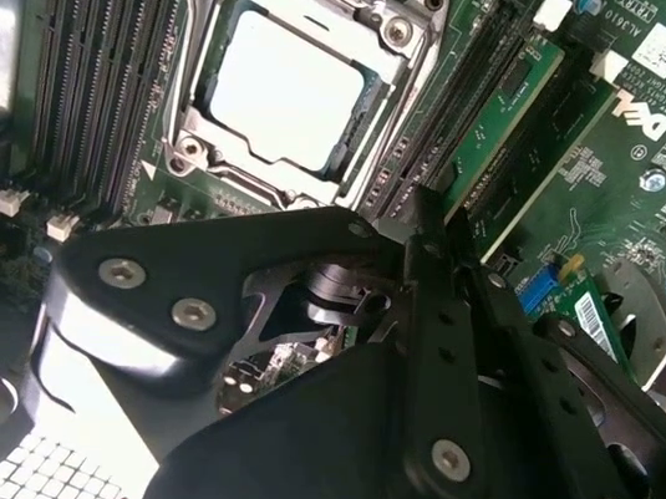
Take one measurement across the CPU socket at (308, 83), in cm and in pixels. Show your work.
Actual size: about 7.7 cm
Opposite edges: (184, 51), (410, 110)
Size in pixels = sqrt((410 - 184)^2 + (110 - 51)^2) = 234 px
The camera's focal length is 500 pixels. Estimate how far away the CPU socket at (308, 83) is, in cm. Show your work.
Depth = focal length * actual size / size in pixels = 500 * 7.7 / 234 = 16.5 cm
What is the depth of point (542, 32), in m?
0.14
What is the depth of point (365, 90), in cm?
15.9
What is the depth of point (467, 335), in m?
0.09
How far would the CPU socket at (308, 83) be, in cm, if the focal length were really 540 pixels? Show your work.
Depth = focal length * actual size / size in pixels = 540 * 7.7 / 234 = 17.8 cm
